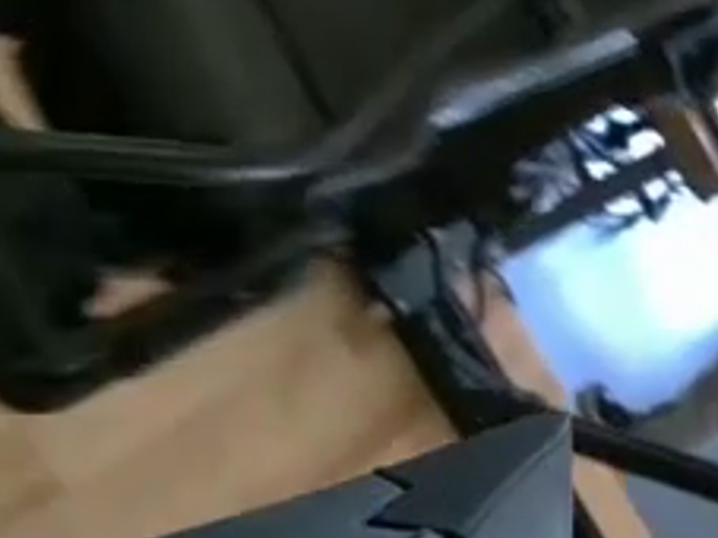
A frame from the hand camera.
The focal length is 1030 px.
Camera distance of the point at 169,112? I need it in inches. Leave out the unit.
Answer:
8.6
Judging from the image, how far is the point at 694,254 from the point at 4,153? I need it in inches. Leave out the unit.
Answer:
149.5
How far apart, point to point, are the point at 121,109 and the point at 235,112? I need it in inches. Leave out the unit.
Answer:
0.9
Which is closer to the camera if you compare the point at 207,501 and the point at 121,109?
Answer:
point at 121,109
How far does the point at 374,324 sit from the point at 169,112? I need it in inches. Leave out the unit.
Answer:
20.0
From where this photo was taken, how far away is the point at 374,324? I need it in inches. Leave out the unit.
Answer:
28.3
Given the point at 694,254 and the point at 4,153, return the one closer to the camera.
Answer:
point at 4,153
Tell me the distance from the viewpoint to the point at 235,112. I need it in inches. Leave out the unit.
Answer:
8.6
